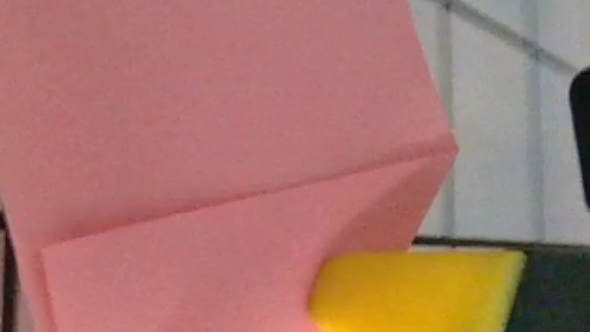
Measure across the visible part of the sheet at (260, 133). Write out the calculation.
True size ≈ 10.1 cm
Edges: (0, 193), (435, 93)
Size in the image = √((435 - 0)² + (193 - 93)²) = 446 px
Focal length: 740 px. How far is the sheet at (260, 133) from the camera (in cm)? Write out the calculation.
Depth = focal length · true size / size in the image = 740 · 10.1 / 446 = 16.8 cm
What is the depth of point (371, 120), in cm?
16.9
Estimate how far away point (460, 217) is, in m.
0.303
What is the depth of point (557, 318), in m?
0.134
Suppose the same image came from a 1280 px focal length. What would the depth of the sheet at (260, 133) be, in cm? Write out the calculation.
Depth = focal length · true size / size in the image = 1280 · 10.1 / 446 = 29.0 cm
